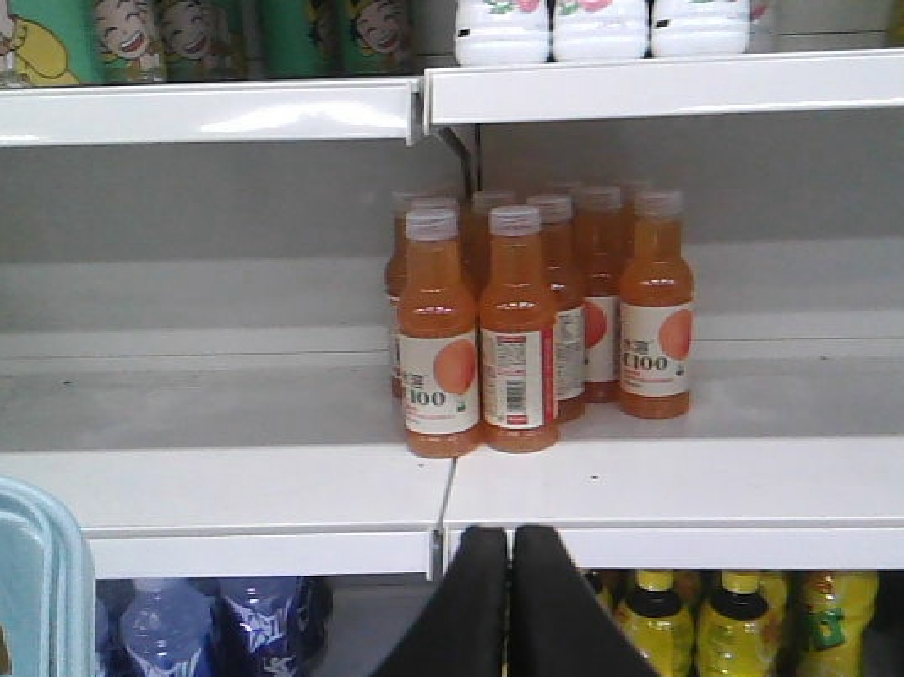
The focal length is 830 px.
Lateral offset, tool tip to the basket located at <22, 541>?
Answer:
19.3 centimeters to the left
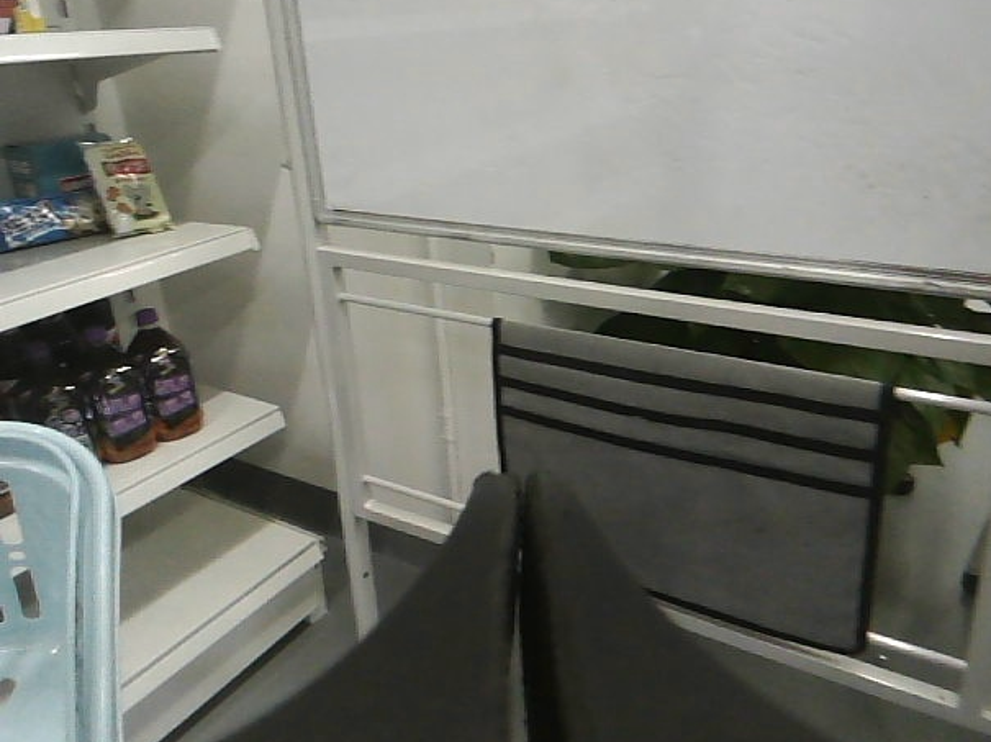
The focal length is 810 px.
Lateral offset, tool tip to the basket located at <59, 528>?
Answer:
19.5 centimeters to the left
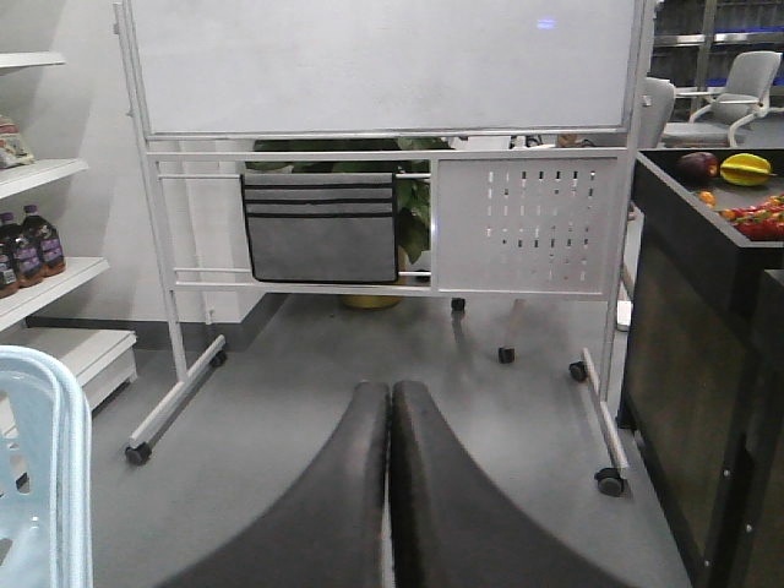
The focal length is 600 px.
Lateral offset, tool tip to the basket located at <47, 415>?
Answer:
19.4 centimeters to the left
